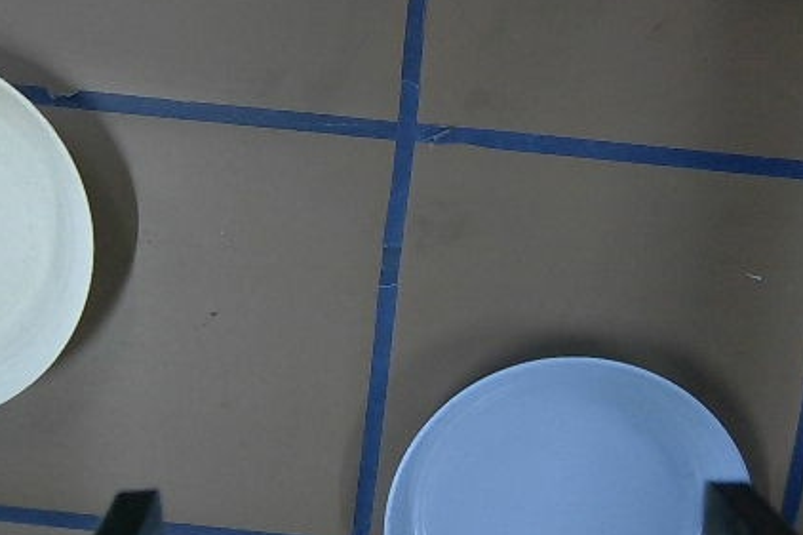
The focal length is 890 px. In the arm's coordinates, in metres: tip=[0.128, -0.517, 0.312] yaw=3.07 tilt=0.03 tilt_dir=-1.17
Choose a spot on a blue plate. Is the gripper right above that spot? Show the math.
Blue plate: at (545, 501)
Going straight down, the gripper lands at: (394, 245)
Error right in the picture ≈ 0.081 m
Error up in the picture ≈ -0.147 m
Picture right, in the arm's axes = (cos(yaw), sin(yaw)) = (cos(3.07), sin(3.07)) = (-0.997, 0.072)
Picture up, in the arm's axes = (-sin(yaw), cos(yaw)) = (-0.072, -0.997)
Move = error right * picture right + error up * picture up = 0.081 * (-0.997, 0.072) + (-0.147) * (-0.072, -0.997) = (-0.070, 0.152) m
New position = tip + move = (0.128, -0.517) + (-0.070, 0.152) = (0.058, -0.365) m
Distance to move = sqrt((-0.070)^2 + 0.152^2) = 0.167 m
Lined up (within 0.02 m)? 0.167 >= 0.02, so no
